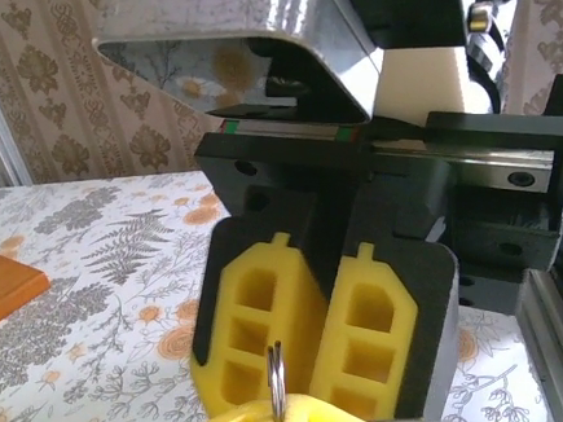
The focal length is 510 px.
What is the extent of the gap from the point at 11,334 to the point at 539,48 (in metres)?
0.654

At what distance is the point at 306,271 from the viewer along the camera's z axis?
0.410ft

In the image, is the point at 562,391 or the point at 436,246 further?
the point at 562,391

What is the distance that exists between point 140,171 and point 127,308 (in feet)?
1.284

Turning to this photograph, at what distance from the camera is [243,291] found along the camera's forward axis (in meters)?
0.127

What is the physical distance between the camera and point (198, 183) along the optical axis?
2.216 ft

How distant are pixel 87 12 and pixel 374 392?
0.717 meters

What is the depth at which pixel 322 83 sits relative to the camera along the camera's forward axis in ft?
0.320

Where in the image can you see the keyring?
(275, 386)

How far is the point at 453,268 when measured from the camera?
108 millimetres

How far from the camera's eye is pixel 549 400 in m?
0.303

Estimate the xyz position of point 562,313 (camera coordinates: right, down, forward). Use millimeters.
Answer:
(202, 74, 361)

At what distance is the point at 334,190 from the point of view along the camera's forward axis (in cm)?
13.2

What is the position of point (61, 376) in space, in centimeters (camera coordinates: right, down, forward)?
(-17.3, 12.9, 38.4)

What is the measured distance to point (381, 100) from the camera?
0.134 metres

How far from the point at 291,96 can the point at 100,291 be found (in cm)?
42.6

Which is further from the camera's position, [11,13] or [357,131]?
[11,13]

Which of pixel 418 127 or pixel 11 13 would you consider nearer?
pixel 418 127
